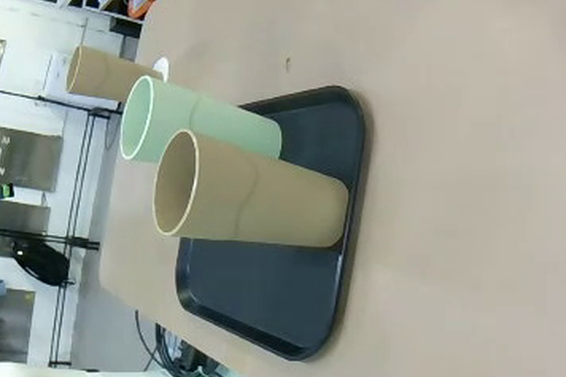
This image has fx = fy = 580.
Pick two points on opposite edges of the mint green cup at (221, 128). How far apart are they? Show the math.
True size ≈ 17.1 cm
Endpoints: (122, 116), (280, 136)
Size in pixels = √((280 - 122)² + (136 - 116)²) = 159 px
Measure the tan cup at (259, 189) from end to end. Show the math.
True size ≈ 16.6 cm
Endpoints: (156, 181), (346, 197)
Size in pixels = √((346 - 156)² + (197 - 181)²) = 191 px
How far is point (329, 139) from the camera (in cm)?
54.1
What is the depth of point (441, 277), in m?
0.411
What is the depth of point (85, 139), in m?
4.137
